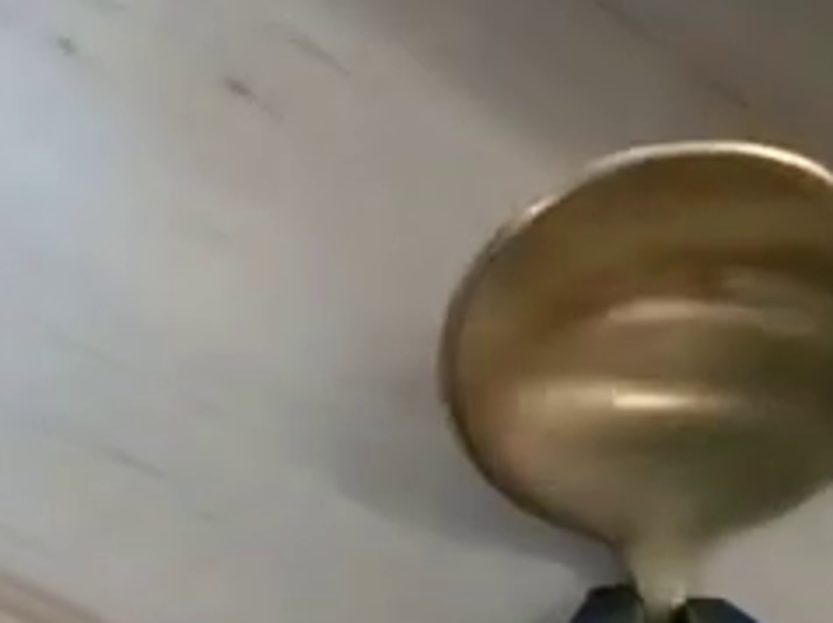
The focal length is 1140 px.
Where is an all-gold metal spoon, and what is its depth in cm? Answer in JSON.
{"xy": [680, 341], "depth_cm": 10.3}
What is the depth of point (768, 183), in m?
0.099
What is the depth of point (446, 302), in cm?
10.4
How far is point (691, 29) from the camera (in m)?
0.099
